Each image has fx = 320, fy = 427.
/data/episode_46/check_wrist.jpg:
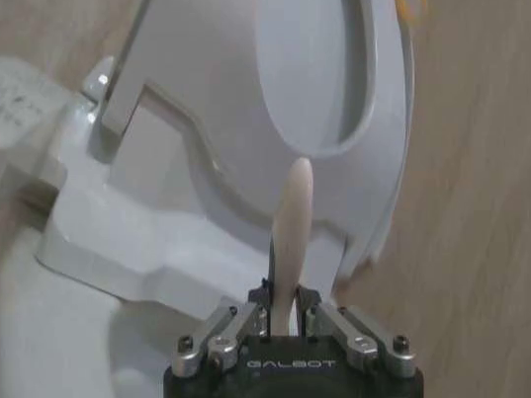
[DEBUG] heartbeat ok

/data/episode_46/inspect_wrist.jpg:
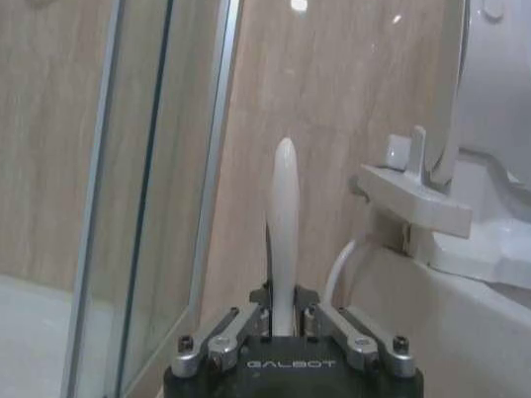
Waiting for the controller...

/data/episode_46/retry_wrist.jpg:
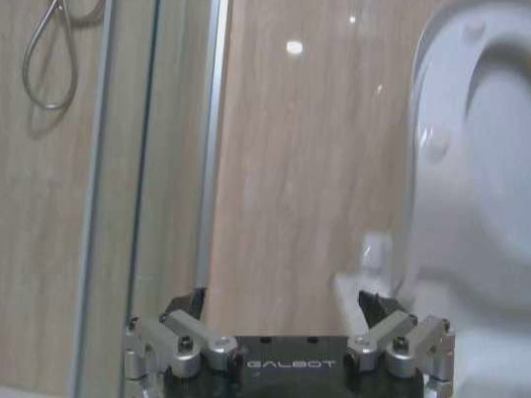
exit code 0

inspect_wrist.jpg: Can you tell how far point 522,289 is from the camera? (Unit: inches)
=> 18.0
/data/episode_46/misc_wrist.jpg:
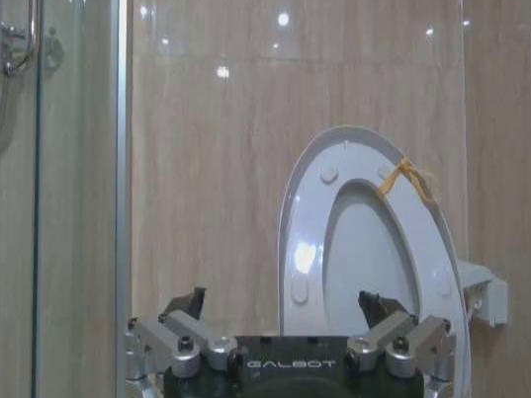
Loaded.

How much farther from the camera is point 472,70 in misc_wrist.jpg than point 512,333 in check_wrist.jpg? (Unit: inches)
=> 18.5
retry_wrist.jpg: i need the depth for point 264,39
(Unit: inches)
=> 35.3
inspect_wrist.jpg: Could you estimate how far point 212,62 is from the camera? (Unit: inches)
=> 30.8
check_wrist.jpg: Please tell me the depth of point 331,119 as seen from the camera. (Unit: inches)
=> 17.9
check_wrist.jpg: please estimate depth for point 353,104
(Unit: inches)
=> 17.8
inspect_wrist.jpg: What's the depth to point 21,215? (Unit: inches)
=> 33.2
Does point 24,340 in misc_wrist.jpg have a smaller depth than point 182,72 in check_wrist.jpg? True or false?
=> False.
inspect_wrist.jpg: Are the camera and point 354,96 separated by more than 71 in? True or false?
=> False.
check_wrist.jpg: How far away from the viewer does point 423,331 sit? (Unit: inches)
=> 25.7
